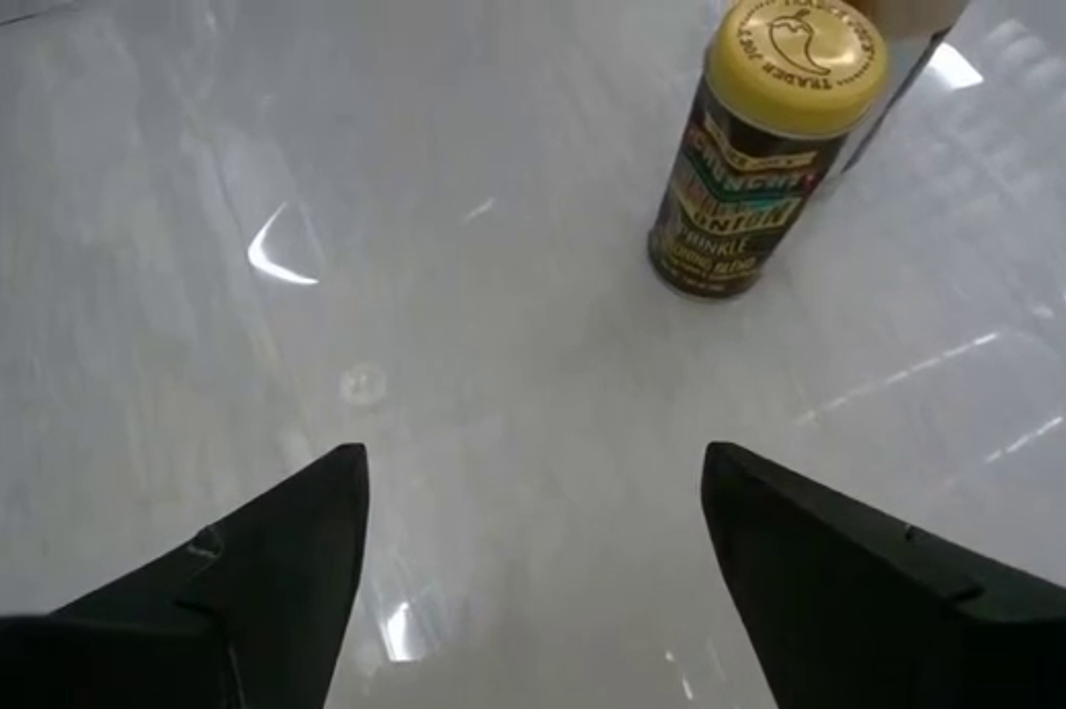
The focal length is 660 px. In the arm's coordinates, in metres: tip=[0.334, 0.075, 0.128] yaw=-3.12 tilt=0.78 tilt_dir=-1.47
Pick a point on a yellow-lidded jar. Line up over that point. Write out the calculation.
Yellow-lidded jar: at (769, 142)
Spot straight below the gripper: (552, 577)
Offset right in the image ≈ 0.066 m
Offset up in the image ≈ 0.111 m
Image right, in the arm's axes = (cos(yaw), sin(yaw)) = (cos(-3.12), sin(-3.12)) = (-1.000, -0.022)
Image up, in the arm's axes = (-sin(yaw), cos(yaw)) = (0.022, -1.000)
Move = offset right × image right + offset up × image up = 0.066 × (-1.000, -0.022) + 0.111 × (0.022, -1.000) = (-0.064, -0.112) m
New position = tip + move = (0.334, 0.075) + (-0.064, -0.112) = (0.270, -0.037) m
Distance to move = √((-0.064)² + (-0.112)²) = 0.129 m
Lined up before moving (within 0.02 m)? 0.129 ≥ 0.02, so no
